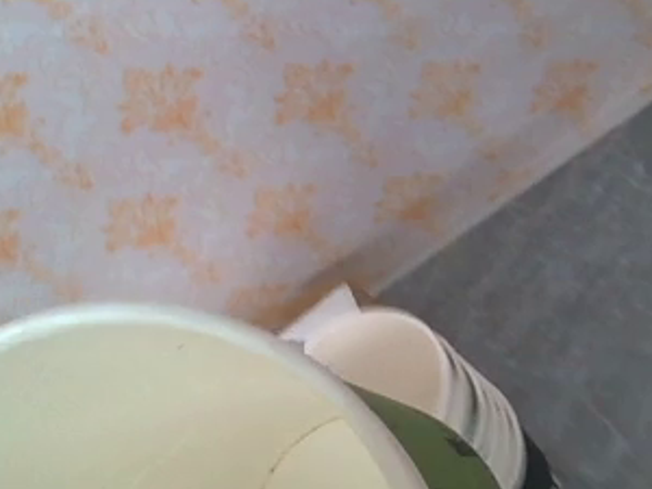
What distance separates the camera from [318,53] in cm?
53.9

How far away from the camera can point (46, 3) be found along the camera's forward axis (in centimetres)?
47.7

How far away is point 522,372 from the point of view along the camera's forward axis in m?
0.552

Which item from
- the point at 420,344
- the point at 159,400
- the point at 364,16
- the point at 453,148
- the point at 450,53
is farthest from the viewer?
the point at 453,148

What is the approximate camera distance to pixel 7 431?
0.121 meters

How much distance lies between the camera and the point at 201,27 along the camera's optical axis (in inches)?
19.96

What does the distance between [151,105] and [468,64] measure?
0.207 meters

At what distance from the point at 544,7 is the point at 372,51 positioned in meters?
0.122

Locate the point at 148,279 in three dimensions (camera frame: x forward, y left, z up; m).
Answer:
(0.623, 0.122, -0.025)

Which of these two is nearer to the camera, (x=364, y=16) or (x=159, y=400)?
(x=159, y=400)

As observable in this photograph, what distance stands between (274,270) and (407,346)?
0.928 ft

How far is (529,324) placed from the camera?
22.32 inches

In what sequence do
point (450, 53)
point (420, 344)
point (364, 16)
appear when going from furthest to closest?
point (450, 53) > point (364, 16) > point (420, 344)

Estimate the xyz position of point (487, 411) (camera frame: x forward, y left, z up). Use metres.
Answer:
(0.384, -0.075, -0.077)

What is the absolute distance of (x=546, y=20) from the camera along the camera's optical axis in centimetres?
56.7

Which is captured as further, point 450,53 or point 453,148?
point 453,148

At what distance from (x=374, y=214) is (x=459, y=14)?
0.540ft

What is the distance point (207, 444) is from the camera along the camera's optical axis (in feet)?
0.470

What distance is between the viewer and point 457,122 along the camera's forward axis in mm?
604

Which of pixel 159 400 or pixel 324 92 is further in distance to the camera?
pixel 324 92

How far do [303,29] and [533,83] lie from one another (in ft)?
0.586

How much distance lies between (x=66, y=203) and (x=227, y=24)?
15.5cm

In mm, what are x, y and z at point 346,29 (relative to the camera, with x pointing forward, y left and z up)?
(532, -14, 132)
